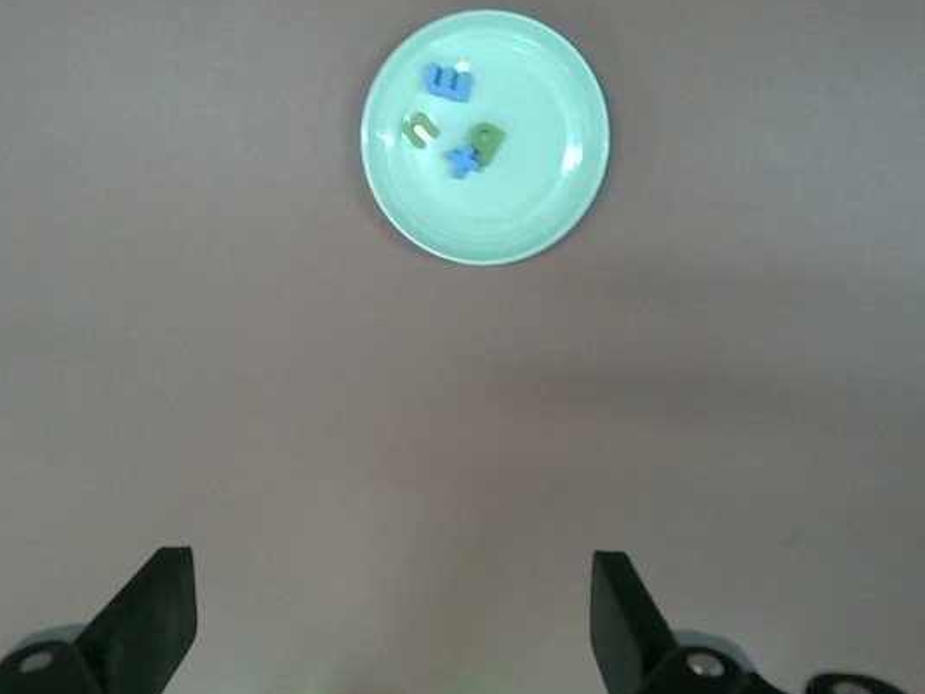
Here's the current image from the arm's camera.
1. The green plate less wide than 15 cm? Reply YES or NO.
NO
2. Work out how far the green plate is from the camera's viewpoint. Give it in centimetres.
approximately 58.0 cm
